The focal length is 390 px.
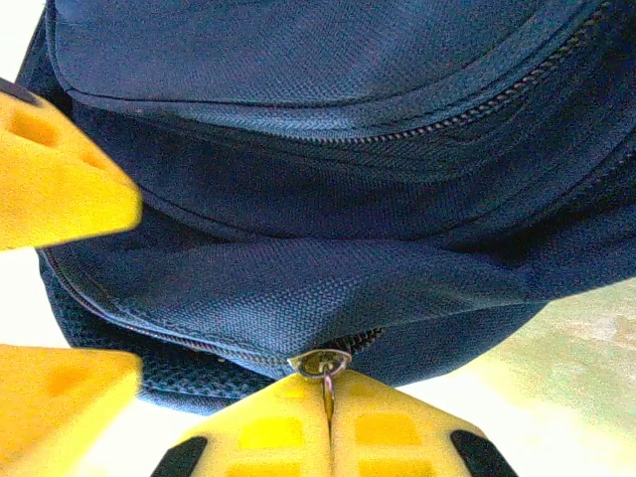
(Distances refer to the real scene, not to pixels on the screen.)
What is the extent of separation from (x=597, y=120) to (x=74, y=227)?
13.4cm

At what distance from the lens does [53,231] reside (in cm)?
10.5

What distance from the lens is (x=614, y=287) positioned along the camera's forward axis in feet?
0.390

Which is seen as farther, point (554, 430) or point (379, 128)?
point (554, 430)

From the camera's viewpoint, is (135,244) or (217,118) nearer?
(217,118)

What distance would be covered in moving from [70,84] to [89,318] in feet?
0.299

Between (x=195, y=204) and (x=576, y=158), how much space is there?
10.5 centimetres

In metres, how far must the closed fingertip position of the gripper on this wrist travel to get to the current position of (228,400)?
0.039

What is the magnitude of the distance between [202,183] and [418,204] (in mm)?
69

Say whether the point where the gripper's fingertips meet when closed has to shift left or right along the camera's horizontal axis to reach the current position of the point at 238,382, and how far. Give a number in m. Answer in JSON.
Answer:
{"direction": "left", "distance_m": 0.026}

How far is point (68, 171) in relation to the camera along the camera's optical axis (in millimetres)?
96

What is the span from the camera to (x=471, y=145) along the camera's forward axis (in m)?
0.082

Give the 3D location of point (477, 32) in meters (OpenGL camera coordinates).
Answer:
(0.028, 0.037, -0.069)

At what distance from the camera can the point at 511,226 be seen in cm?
9.4

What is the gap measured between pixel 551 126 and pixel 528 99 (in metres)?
0.014

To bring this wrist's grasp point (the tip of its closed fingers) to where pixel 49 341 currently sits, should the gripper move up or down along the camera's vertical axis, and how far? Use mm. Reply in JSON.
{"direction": "down", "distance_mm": 33}

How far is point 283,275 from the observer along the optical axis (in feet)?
0.257

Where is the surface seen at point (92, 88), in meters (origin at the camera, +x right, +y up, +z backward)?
(-0.082, 0.054, -0.137)

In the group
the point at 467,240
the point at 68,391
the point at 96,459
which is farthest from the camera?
the point at 96,459

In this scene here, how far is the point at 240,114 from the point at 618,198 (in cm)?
9.1

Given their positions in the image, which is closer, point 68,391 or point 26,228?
point 68,391

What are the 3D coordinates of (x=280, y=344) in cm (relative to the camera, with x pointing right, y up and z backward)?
(-0.8, -2.1, -7.6)

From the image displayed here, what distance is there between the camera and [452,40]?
7.0cm

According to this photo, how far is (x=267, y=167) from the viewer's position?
4.31 inches

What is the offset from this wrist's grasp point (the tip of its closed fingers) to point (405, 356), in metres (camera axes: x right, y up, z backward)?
(0.022, 0.004, -0.015)

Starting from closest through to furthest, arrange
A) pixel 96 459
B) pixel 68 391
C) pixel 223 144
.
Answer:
pixel 68 391 < pixel 223 144 < pixel 96 459

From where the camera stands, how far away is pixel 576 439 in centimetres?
11.8
